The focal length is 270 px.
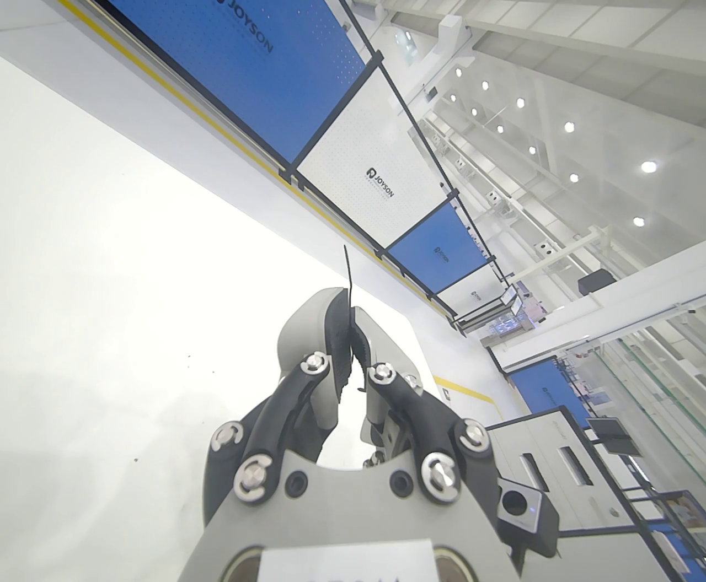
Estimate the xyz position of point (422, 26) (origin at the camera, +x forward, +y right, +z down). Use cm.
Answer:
(533.1, 157.3, -620.5)

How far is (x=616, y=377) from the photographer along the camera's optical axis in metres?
4.435

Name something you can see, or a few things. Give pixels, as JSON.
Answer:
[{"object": "zip tie", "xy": [347, 267]}]

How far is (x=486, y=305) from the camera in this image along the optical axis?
332.7 cm

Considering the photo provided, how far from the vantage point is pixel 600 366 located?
4.644 meters

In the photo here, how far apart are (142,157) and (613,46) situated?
5205mm

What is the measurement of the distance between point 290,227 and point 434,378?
1.790 meters

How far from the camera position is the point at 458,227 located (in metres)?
2.620

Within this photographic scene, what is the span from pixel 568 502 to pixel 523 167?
6.591 meters

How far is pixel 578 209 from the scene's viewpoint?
183.39 inches

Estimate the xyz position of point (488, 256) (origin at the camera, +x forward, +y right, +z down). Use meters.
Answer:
(2.913, 1.637, -0.614)

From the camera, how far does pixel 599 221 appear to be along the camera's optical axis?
4381 millimetres

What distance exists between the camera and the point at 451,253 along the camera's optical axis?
2887 mm

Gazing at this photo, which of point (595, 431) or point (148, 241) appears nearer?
point (148, 241)

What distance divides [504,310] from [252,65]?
11.611 ft

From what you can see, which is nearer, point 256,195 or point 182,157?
point 182,157

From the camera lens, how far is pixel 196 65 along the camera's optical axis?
1.635m

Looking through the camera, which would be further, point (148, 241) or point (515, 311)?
point (515, 311)
